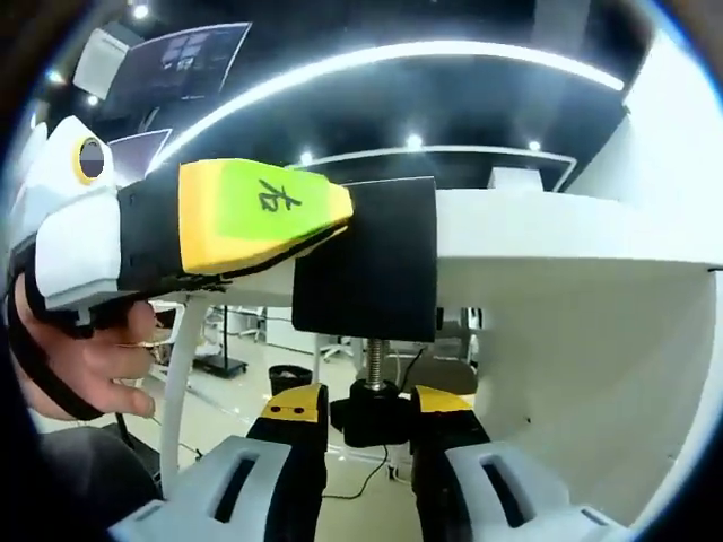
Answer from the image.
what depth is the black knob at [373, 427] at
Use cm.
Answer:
Around 8.3 centimeters.
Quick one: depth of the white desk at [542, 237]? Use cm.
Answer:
Around 6.6 centimeters.
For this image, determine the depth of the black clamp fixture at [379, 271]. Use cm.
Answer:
Around 7.6 centimeters.
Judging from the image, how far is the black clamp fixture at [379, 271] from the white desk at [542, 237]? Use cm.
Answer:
Around 5.9 centimeters.
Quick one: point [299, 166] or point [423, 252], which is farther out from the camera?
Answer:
Point [299, 166].
